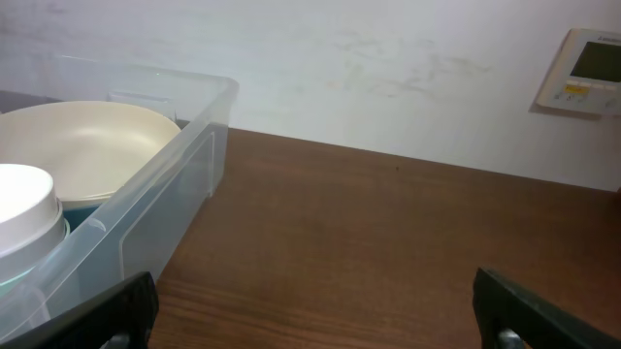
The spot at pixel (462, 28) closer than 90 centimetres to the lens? Yes
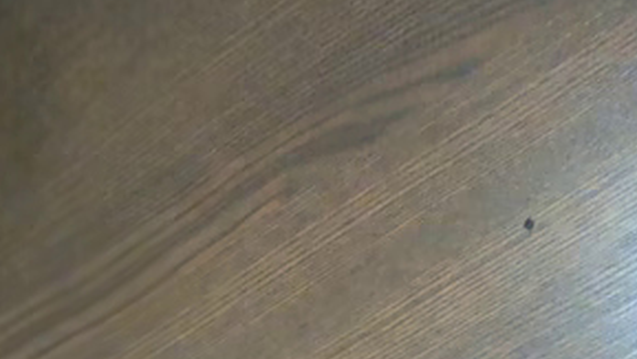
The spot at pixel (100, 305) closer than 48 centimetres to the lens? Yes
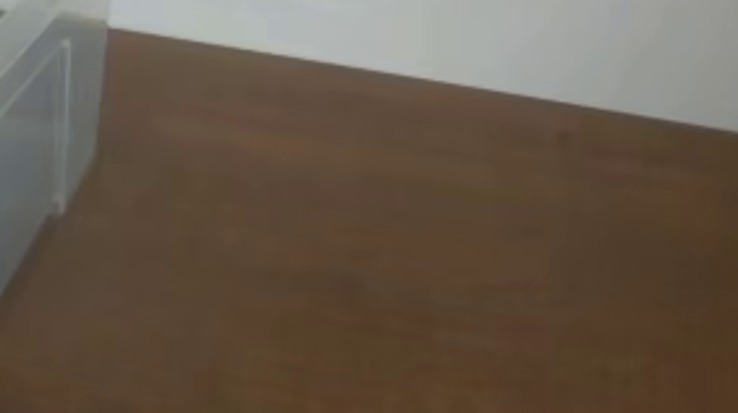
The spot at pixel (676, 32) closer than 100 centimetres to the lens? Yes
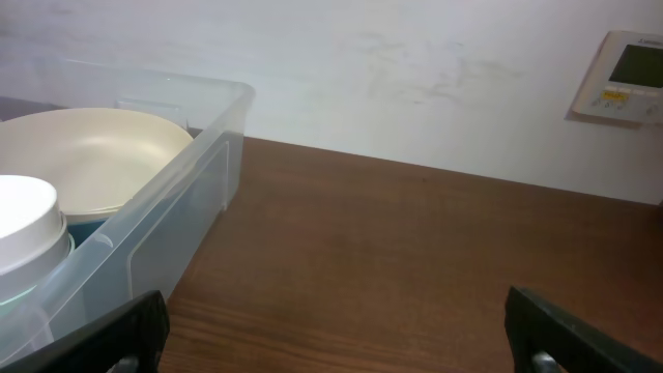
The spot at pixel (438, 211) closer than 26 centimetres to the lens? No
